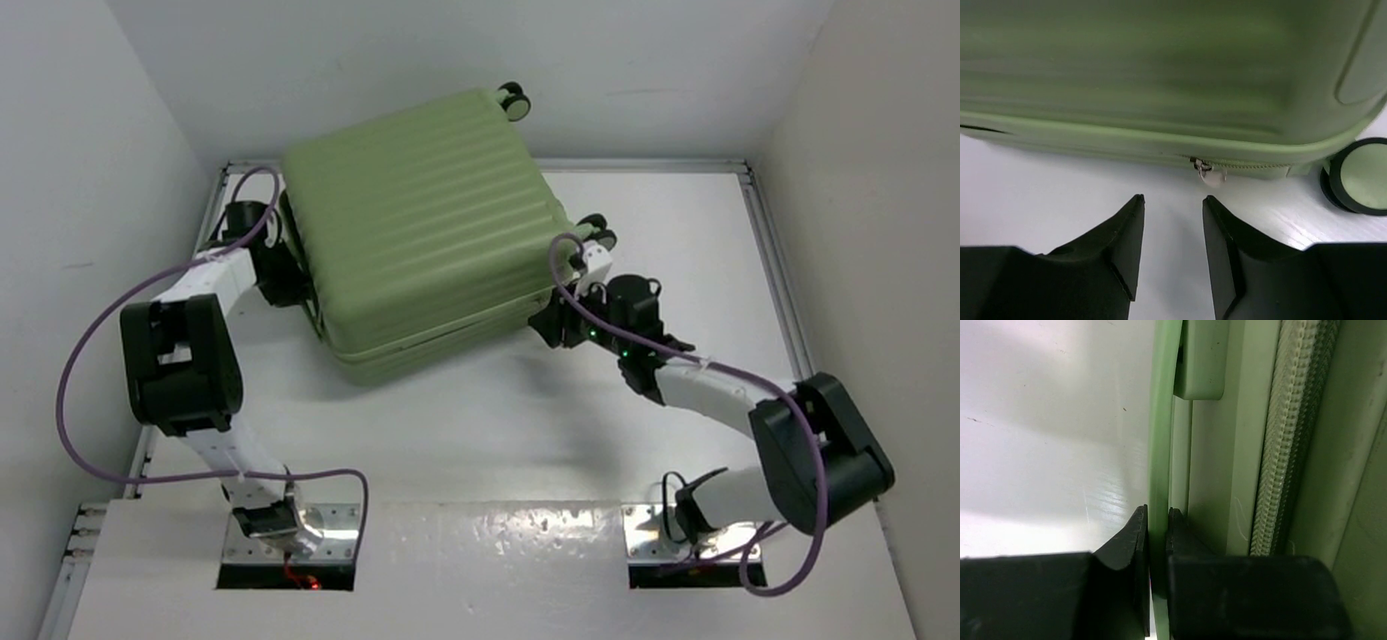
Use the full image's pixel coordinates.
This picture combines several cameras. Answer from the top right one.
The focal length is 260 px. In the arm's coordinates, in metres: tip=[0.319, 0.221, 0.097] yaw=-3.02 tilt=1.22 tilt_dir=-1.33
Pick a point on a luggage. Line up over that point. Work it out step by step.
Luggage: pixel (1161, 67)
Spot straight below the gripper: (1211, 222)
Gap right in the picture: about 0.022 m (measured parallel to the ground, though from here the point appears left of the landing spot)
Gap up in the picture: about 0.027 m
Picture right, in the arm's axes = (cos(yaw), sin(yaw)) = (cos(-3.02), sin(-3.02)) = (-0.993, -0.121)
Picture up, in the arm's axes = (-sin(yaw), cos(yaw)) = (0.121, -0.993)
Move = gap right * picture right + gap up * picture up = 0.022 * (-0.993, -0.121) + 0.027 * (0.121, -0.993) = (-0.019, -0.029) m
New position = tip + move = (0.319, 0.221) + (-0.019, -0.029) = (0.300, 0.192) m
Length of the move = sqrt((-0.019)^2 + (-0.029)^2) = 0.035 m
Lined up already (within 0.02 m)? 0.035 >= 0.02, so no
